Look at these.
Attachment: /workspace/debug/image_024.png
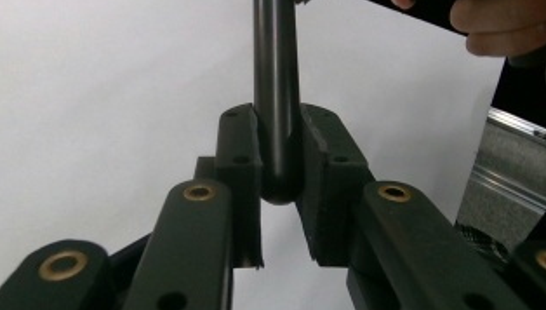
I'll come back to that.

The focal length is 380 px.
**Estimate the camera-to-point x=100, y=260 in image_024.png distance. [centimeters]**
6.0

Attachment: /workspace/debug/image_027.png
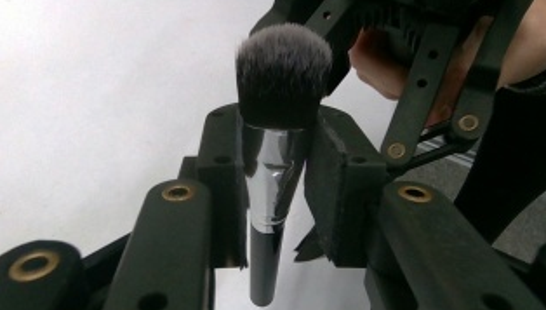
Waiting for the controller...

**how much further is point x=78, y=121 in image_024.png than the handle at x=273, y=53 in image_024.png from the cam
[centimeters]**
15.3

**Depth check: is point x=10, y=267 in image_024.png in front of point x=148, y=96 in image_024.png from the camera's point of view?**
Yes

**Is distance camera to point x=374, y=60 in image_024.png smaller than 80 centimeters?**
Yes

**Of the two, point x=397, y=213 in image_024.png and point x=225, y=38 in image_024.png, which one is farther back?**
point x=225, y=38 in image_024.png

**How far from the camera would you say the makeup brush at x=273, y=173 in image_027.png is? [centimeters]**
10.9

